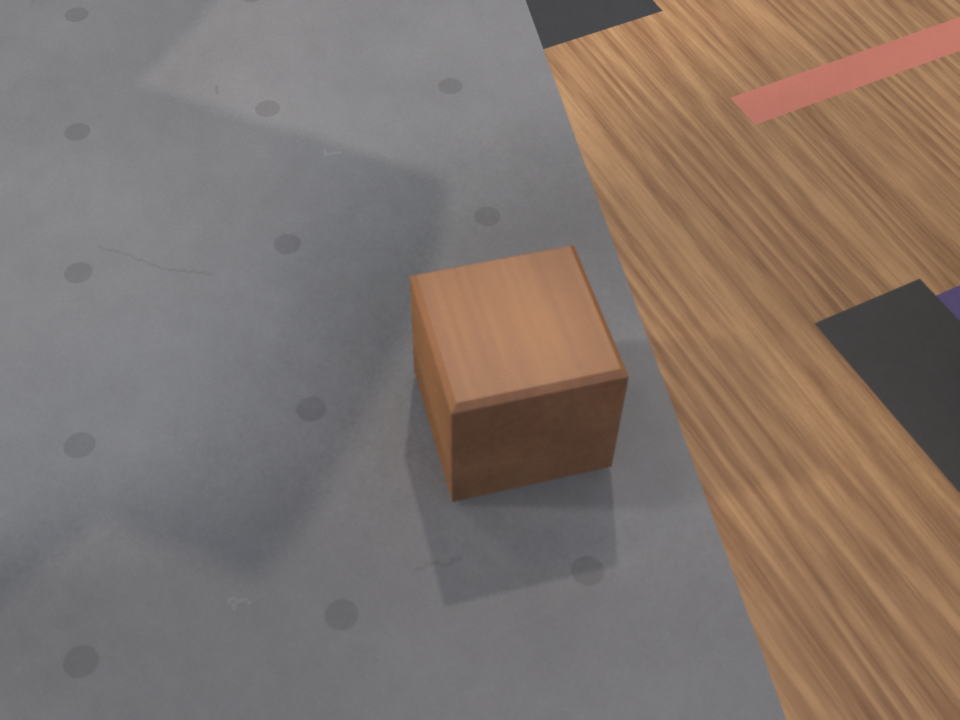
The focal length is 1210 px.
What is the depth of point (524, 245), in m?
0.295
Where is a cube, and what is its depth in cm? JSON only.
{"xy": [516, 371], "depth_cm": 22.9}
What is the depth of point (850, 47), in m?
0.343
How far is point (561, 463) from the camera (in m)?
0.250
